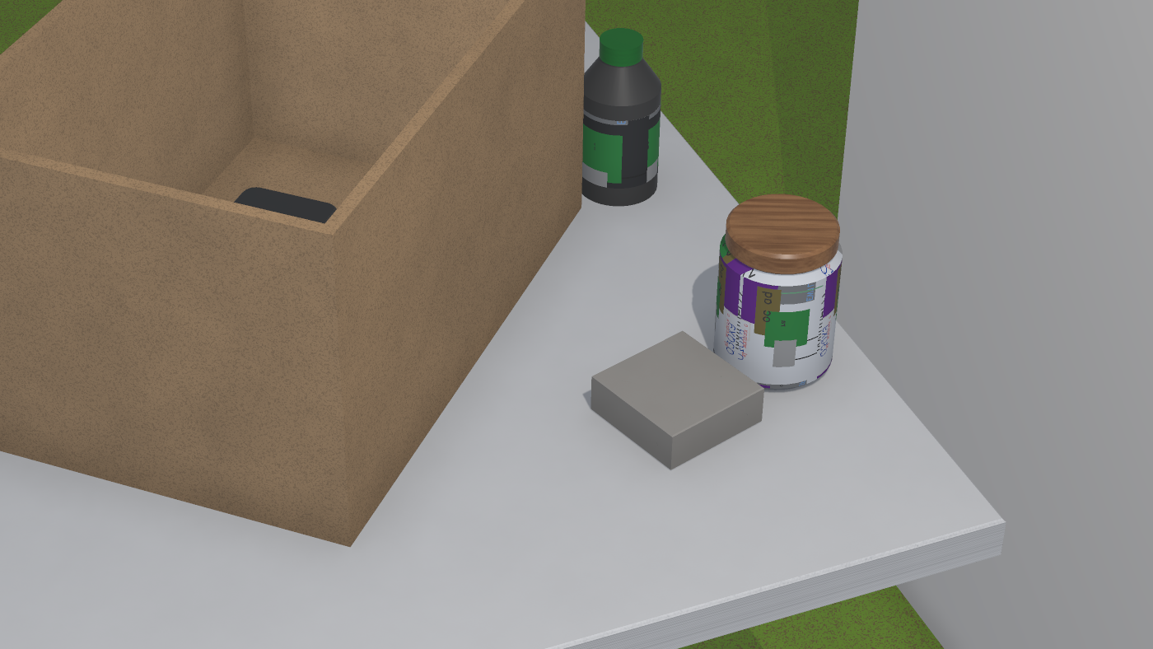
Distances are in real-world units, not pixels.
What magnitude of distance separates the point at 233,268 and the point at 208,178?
1.304 feet

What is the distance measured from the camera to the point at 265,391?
4.338 feet

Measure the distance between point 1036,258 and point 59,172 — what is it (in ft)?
2.867

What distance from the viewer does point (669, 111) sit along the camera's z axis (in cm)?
293.7

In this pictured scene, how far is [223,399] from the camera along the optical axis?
4.389 feet

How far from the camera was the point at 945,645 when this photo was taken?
218.2cm

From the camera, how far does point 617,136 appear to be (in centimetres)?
162.2

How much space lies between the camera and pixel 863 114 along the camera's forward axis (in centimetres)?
209.7

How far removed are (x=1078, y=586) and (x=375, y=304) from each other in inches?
32.76

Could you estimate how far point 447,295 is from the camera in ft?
4.693

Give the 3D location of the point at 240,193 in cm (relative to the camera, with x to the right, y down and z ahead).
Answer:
(-23.6, -9.2, 165.7)

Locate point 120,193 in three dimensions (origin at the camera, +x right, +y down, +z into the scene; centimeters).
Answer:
(-24.7, -7.1, 127.6)

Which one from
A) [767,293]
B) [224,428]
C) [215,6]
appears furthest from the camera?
[215,6]

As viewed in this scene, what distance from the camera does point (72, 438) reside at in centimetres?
140.4

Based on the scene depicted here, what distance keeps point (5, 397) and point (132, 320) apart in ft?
0.414

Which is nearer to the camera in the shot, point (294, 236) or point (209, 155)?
point (294, 236)

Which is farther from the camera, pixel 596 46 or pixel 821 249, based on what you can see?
pixel 596 46
